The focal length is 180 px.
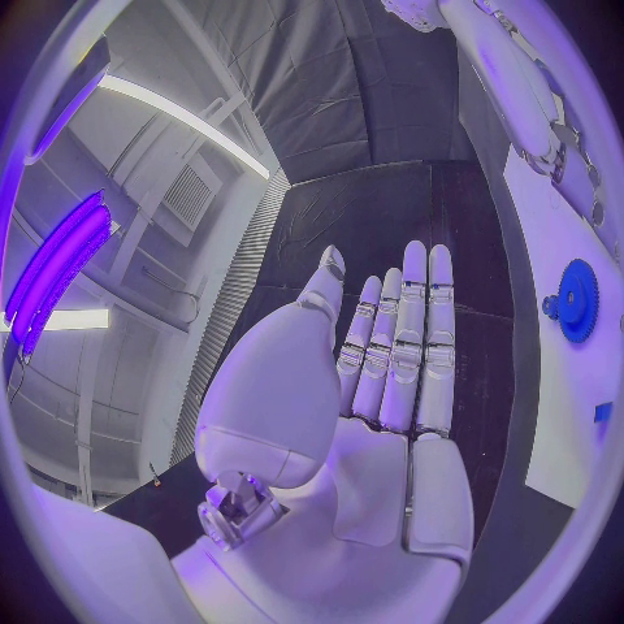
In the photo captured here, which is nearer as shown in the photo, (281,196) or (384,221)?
(384,221)

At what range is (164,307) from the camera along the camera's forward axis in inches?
56.38

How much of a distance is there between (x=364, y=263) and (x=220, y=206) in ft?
6.51

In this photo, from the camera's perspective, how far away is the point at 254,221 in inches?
58.22

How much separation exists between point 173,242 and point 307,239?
61.63 inches

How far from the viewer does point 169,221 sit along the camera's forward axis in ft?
4.53

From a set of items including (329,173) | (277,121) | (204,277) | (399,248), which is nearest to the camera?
(399,248)

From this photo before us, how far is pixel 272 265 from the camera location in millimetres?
1111

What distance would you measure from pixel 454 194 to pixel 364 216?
1.797 ft

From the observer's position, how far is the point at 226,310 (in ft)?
3.90

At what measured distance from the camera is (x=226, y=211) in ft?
6.11

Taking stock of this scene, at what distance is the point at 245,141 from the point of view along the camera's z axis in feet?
6.62

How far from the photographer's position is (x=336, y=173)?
119.6 centimetres

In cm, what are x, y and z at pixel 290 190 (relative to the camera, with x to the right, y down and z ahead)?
(-21.5, -86.9, 138.7)

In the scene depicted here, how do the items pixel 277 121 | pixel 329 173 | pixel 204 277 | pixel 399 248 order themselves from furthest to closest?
pixel 204 277, pixel 329 173, pixel 277 121, pixel 399 248

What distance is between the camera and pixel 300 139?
103.8 cm

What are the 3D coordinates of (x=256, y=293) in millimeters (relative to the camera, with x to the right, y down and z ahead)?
(-372, -111, 1086)

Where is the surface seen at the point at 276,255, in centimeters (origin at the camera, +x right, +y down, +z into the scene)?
(-25.9, -31.6, 113.0)

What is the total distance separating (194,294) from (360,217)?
5.097 feet

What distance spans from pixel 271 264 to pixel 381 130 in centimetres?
107.4

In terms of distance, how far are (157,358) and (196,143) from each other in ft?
5.92

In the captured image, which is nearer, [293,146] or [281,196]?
[293,146]

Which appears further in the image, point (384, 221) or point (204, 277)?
point (204, 277)
